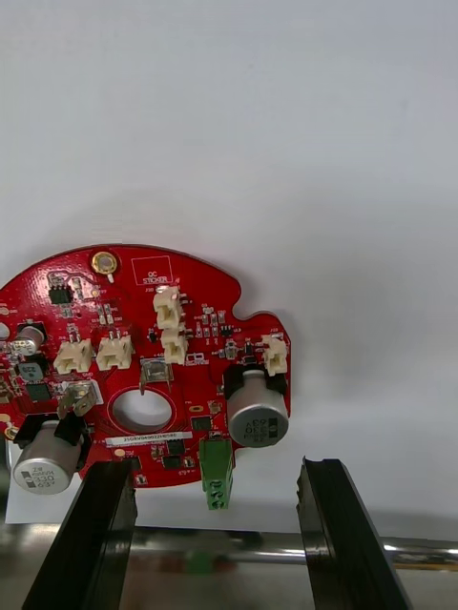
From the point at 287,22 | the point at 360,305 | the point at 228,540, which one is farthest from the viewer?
the point at 228,540

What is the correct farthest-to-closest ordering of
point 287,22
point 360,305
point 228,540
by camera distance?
point 228,540 > point 360,305 > point 287,22

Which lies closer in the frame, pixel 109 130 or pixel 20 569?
pixel 109 130

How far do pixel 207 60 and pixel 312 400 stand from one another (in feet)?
0.343

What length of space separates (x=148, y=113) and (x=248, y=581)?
151mm

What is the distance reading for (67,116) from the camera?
0.315 feet

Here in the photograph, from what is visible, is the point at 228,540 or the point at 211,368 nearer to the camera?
the point at 211,368

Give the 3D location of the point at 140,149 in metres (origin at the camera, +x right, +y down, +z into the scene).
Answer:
(-0.021, -0.039, 0.099)

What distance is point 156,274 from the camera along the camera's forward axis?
3.67 inches

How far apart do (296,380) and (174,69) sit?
3.79 inches

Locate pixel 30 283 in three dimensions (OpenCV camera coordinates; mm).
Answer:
(-48, -3, 94)

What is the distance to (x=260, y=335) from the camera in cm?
10.3

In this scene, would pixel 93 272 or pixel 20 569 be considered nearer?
pixel 93 272

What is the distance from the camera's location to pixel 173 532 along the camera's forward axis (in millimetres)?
137

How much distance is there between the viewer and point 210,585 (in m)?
0.126

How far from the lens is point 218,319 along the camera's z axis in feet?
0.327

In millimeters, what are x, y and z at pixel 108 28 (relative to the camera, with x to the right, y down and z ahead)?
(-27, -66, 91)

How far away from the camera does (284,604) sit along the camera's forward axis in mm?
122

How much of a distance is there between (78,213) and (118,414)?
6.2 cm

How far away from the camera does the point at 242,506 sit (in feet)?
0.448

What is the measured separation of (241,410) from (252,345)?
1.8cm

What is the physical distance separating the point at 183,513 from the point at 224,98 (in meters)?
0.138

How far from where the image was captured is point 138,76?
94 mm
